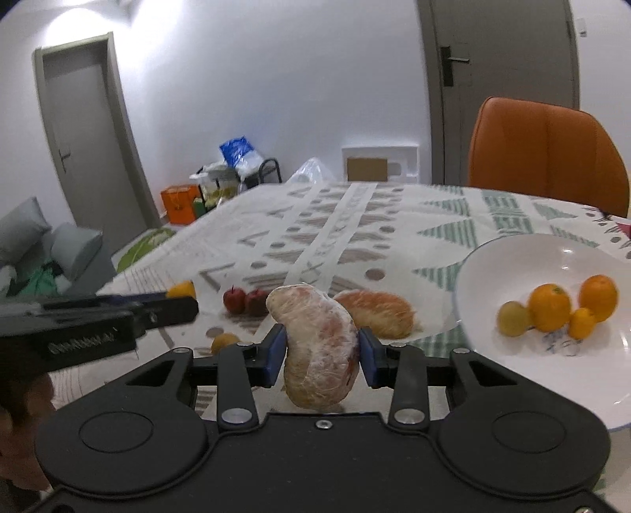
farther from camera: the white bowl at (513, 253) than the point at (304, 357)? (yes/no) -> Yes.
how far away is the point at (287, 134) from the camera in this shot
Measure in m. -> 1.780
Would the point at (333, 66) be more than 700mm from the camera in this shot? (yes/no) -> Yes.
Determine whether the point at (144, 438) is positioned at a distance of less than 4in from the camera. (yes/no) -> Yes.
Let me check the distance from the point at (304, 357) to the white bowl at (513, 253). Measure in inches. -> 8.6
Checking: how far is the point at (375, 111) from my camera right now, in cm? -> 149.8
